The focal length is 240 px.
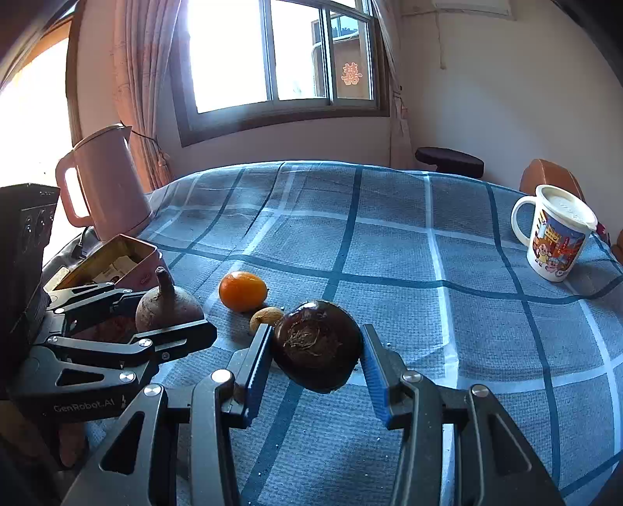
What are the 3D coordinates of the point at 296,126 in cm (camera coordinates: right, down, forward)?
(-11.4, -89.8, 132.8)

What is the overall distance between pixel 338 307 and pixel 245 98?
58.58 inches

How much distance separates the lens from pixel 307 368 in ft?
0.319

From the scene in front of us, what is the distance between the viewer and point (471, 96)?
1371mm

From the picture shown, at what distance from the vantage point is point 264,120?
1166 mm

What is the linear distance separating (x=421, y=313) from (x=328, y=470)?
141 mm

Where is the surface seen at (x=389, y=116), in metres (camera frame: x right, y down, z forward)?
(0.716, -1.441, 1.858)

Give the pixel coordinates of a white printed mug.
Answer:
[557,238]

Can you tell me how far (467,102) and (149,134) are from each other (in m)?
2.399

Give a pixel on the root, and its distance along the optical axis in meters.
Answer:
(168, 308), 0.123 meters

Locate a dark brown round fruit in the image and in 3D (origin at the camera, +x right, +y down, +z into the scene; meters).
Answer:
(317, 346), at (0.001, 0.034, 0.100)

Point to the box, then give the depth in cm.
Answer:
(117, 253), 27.2 cm

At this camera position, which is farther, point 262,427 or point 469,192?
point 469,192

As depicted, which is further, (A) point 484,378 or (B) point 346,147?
(B) point 346,147

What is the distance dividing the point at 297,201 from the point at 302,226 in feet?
0.172

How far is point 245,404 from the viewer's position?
0.221ft

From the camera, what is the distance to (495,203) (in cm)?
26.4

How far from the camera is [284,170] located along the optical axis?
366mm

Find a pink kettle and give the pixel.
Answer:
(103, 187)

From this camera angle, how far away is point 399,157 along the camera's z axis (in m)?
2.044

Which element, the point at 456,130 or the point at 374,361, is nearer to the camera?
the point at 374,361

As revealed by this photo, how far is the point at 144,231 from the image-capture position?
35.9cm
